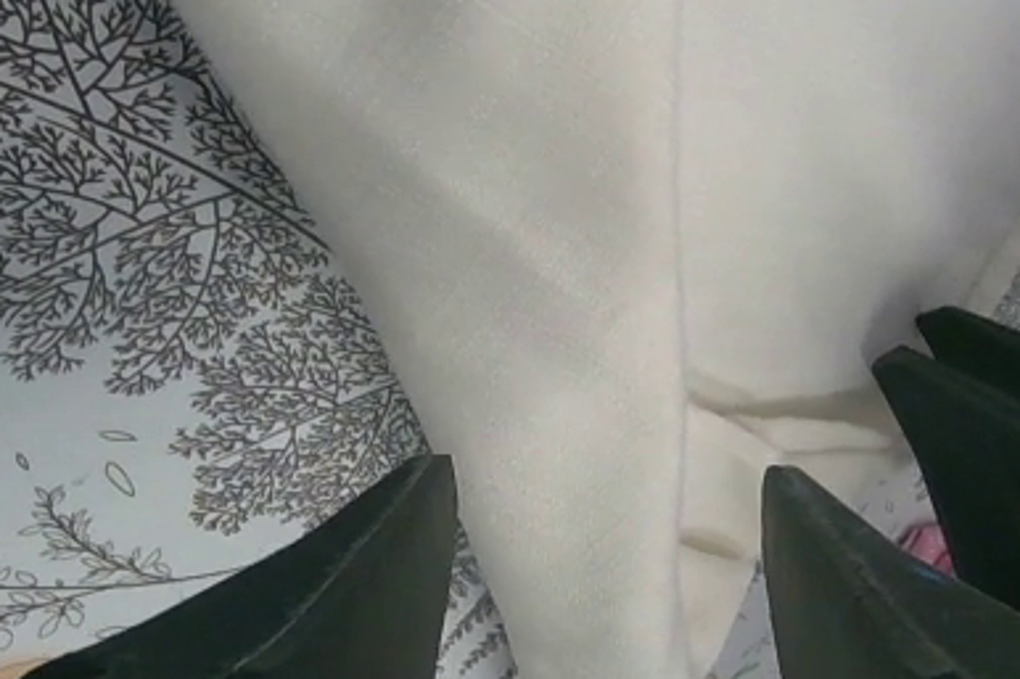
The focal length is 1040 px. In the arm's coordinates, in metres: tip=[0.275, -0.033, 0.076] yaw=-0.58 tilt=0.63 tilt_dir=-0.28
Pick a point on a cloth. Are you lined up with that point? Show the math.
Cloth: pixel (667, 43)
Going straight down, the gripper lands at: (479, 348)
Offset right in the image ~ 0.033 m
Offset up in the image ~ 0.046 m
Image right, in the arm's axes = (cos(yaw), sin(yaw)) = (cos(-0.58), sin(-0.58)) = (0.836, -0.548)
Image up, in the arm's axes = (-sin(yaw), cos(yaw)) = (0.548, 0.836)
Move = offset right * image right + offset up * image up = 0.033 * (0.836, -0.548) + 0.046 * (0.548, 0.836) = (0.053, 0.020) m
New position = tip + move = (0.275, -0.033) + (0.053, 0.020) = (0.328, -0.013) m
Distance to move = sqrt(0.053**2 + 0.020**2) = 0.057 m
Lined up (within 0.02 m)? 0.057 >= 0.02, so no
